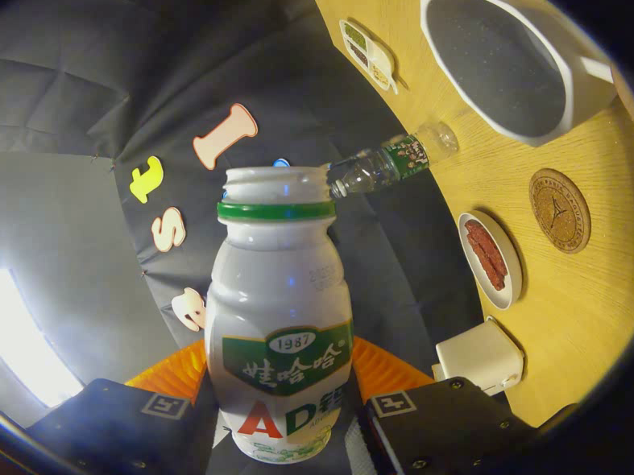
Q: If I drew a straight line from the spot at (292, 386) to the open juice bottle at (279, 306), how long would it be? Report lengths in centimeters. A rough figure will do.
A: 4 cm
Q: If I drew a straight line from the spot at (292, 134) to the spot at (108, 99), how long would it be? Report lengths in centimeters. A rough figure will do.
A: 70 cm
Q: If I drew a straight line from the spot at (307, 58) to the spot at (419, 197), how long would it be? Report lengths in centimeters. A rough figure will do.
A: 64 cm
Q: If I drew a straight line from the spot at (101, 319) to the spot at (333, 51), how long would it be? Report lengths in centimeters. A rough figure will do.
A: 152 cm
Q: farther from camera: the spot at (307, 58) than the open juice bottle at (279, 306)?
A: yes
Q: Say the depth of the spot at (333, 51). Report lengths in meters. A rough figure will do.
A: 0.67 m
